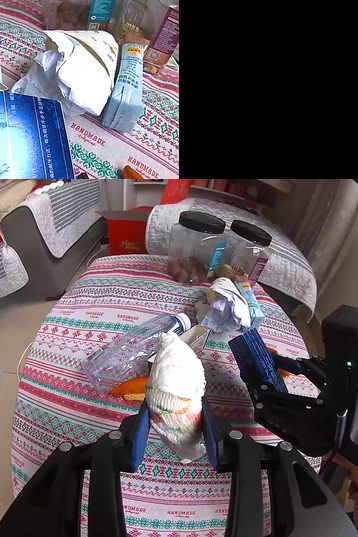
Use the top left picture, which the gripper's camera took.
How far apart, point to point, are pixel (126, 109) and pixel (43, 58)?
[A] 41 millimeters [B] 89 millimeters
B
Between the blue carton at (24, 175) and pixel (126, 109), what's closest to the camera?
[A] the blue carton at (24, 175) [B] pixel (126, 109)
A
Pixel (43, 58) is it farther from camera than pixel (154, 13)?
[A] Yes [B] No
B
How far does pixel (66, 164) lie from the point of view of this shot?
[A] 61 millimeters [B] 35 millimeters [C] 20 millimeters [D] 106 millimeters
D
depth from camera for pixel (13, 95)
[A] 61 millimeters [B] 22 millimeters [C] 103 millimeters [D] 36 millimeters
C
Tell me: pixel (11, 111) or pixel (39, 56), which is nearer the camera?
[A] pixel (11, 111) [B] pixel (39, 56)
A
How far would I have to move to get from the blue carton at (24, 175) to pixel (11, 111) in a straight line?
[A] 33 millimeters [B] 71 millimeters [C] 15 millimeters [D] 7 millimeters
A
